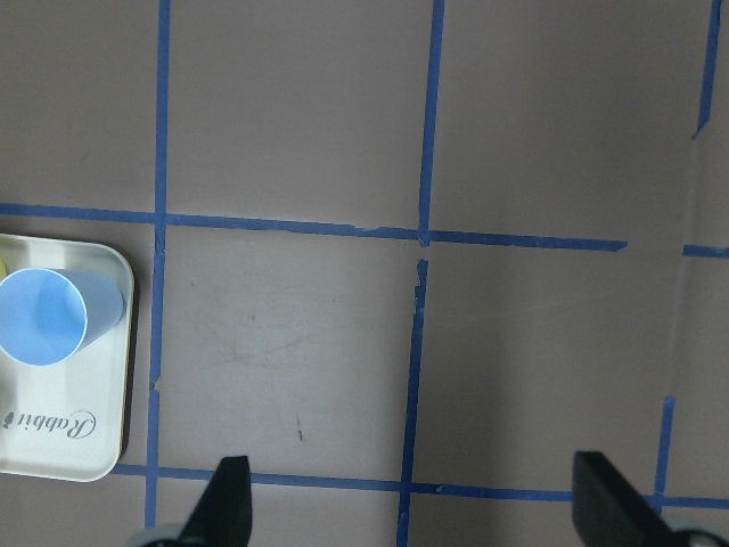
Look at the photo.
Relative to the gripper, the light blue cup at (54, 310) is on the left.
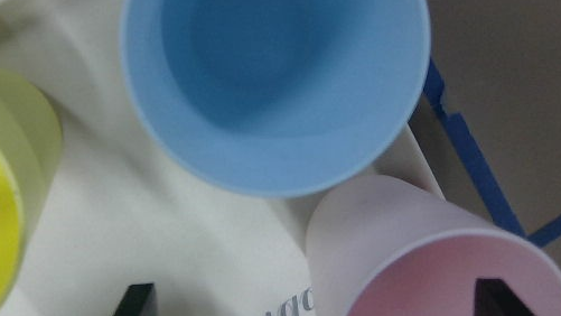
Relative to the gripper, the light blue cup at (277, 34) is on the left.
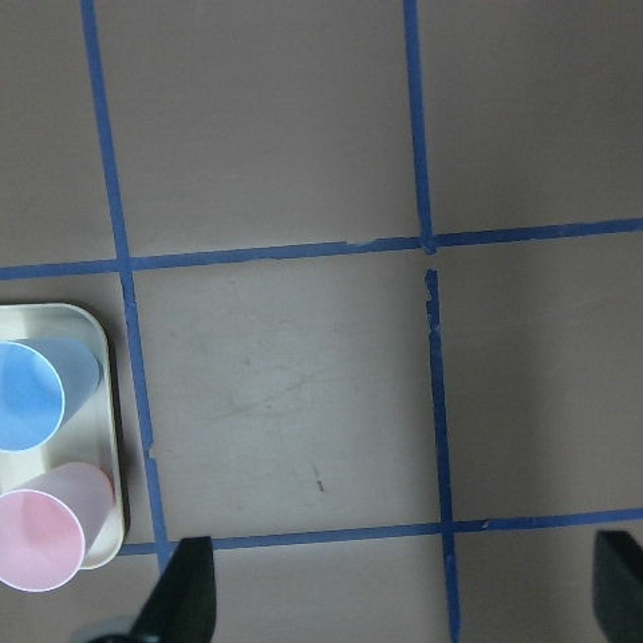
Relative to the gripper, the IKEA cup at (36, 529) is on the left.
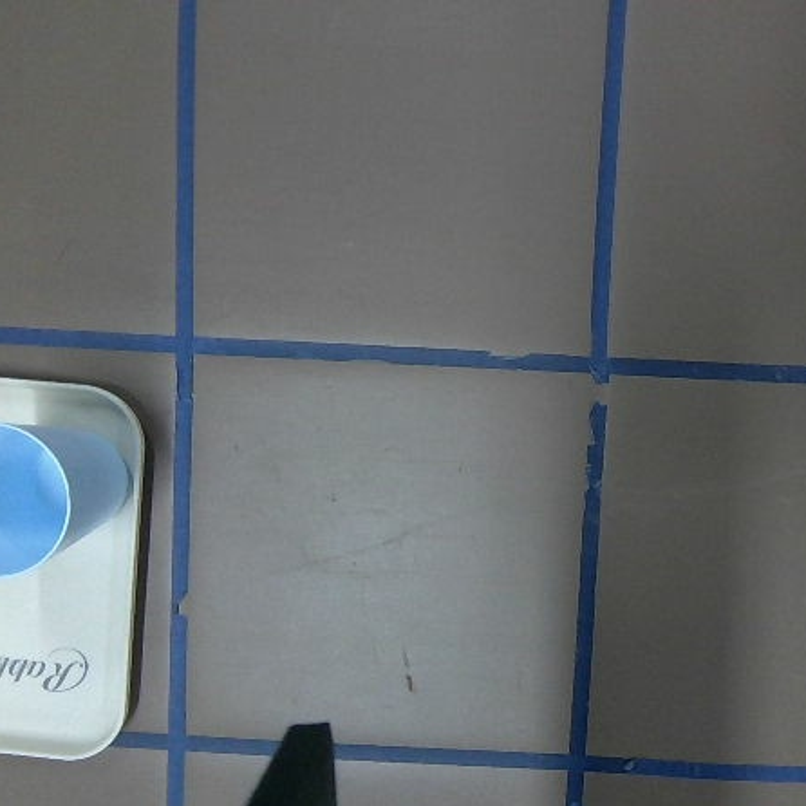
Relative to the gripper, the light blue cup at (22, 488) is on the left.
